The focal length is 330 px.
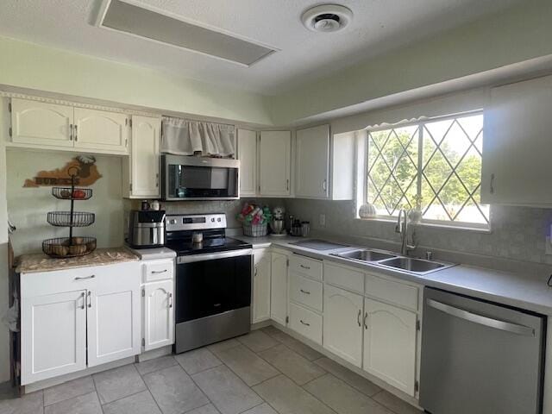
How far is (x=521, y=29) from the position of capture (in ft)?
5.46

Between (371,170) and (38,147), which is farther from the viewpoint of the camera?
(371,170)

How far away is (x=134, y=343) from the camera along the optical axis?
101 inches

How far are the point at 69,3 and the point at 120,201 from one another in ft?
5.52

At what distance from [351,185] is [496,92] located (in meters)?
1.47

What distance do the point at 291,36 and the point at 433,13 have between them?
787mm

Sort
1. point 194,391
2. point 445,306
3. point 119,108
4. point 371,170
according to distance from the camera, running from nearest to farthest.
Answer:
1. point 445,306
2. point 194,391
3. point 119,108
4. point 371,170

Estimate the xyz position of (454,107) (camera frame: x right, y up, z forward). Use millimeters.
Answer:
(1181, 661, 2219)

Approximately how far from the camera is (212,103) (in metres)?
3.00

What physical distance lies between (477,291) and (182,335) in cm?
218

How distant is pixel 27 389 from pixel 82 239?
3.46 ft

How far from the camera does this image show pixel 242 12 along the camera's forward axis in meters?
1.77

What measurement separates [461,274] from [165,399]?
205cm

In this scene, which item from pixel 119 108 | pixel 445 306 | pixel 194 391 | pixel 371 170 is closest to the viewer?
pixel 445 306

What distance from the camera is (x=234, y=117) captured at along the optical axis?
3131mm

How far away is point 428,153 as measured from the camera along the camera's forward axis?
106 inches

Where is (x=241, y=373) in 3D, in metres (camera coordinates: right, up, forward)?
(-0.26, -1.24, 2.51)

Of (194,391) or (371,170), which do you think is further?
(371,170)

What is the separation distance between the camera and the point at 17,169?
2578 mm

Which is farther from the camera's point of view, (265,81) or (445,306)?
(265,81)

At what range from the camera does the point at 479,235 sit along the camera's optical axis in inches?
90.7

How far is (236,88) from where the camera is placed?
3.12 metres

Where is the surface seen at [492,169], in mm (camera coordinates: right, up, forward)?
(1285, 223, 1989)
